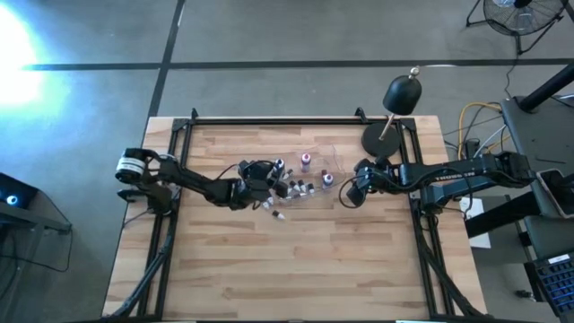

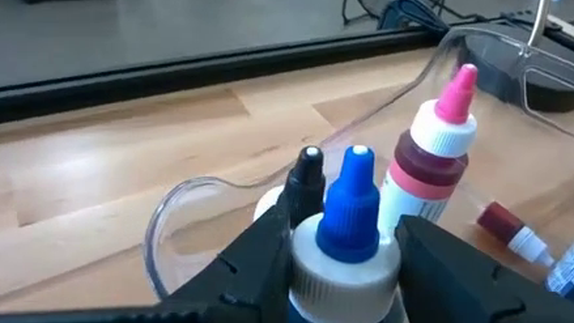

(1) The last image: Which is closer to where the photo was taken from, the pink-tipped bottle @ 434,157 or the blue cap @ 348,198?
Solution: The blue cap
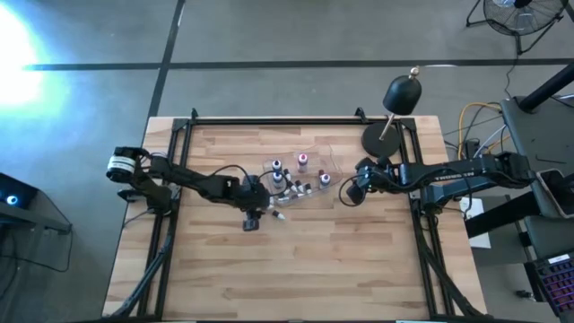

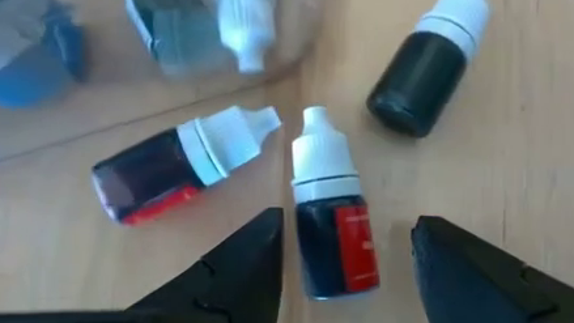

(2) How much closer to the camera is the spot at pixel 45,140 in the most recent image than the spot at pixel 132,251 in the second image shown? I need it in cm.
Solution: 11.0 cm
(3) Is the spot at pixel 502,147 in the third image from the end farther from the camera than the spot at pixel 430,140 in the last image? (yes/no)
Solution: Yes
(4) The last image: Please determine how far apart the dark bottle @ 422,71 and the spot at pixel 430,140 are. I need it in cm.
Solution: 2.5 cm
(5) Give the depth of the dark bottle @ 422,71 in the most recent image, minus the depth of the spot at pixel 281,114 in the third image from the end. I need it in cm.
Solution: -26.6 cm
